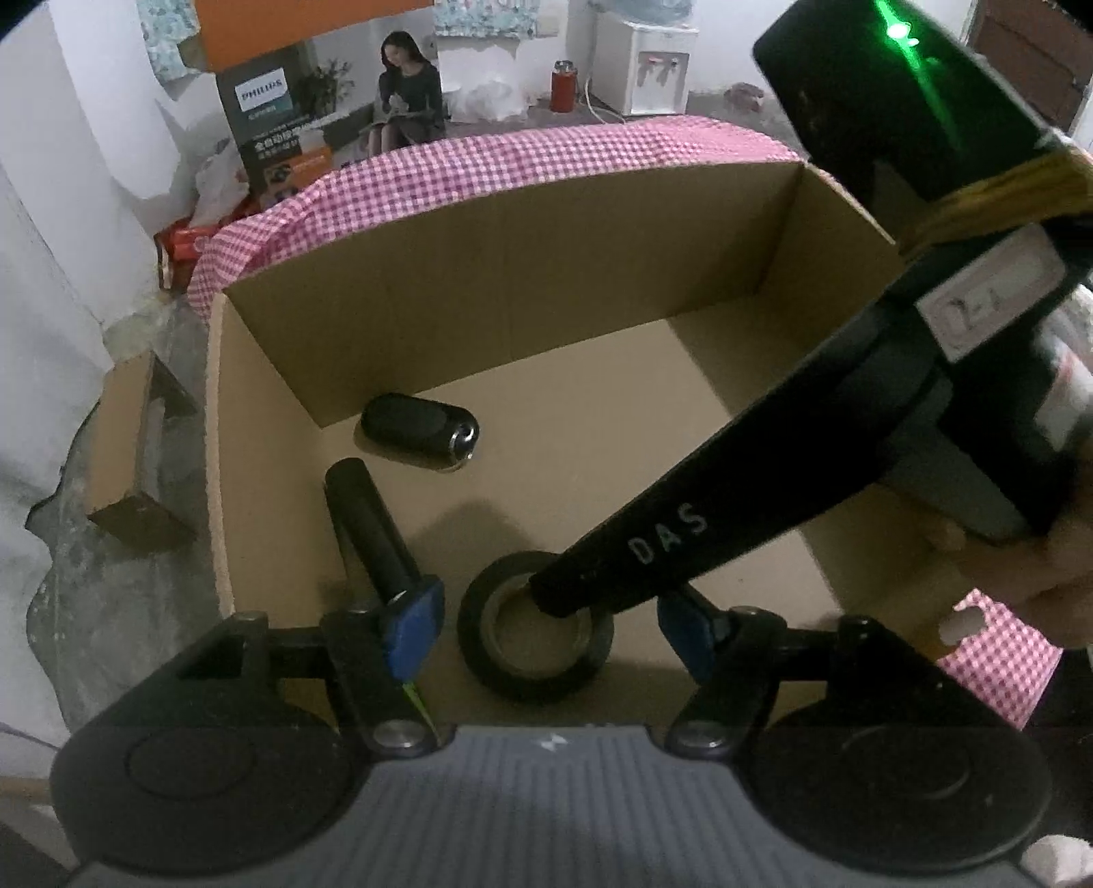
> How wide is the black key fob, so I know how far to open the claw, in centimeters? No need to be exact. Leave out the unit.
3
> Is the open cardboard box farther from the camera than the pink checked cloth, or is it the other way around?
pink checked cloth
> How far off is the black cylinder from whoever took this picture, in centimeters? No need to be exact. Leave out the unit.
22
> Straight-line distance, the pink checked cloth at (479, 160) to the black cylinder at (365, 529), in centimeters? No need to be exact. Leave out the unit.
33
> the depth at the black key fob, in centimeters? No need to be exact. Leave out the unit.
25
